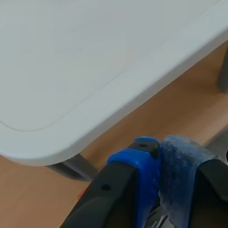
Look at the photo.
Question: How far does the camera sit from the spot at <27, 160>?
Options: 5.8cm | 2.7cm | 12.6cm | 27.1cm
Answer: 27.1cm

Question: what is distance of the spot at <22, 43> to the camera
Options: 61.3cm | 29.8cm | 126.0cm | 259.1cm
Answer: 29.8cm

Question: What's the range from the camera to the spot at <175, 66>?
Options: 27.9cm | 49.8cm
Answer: 27.9cm

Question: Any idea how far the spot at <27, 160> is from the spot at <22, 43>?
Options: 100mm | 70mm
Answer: 100mm

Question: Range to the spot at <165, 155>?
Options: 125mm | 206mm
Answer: 125mm

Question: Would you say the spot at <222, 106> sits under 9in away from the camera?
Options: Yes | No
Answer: No

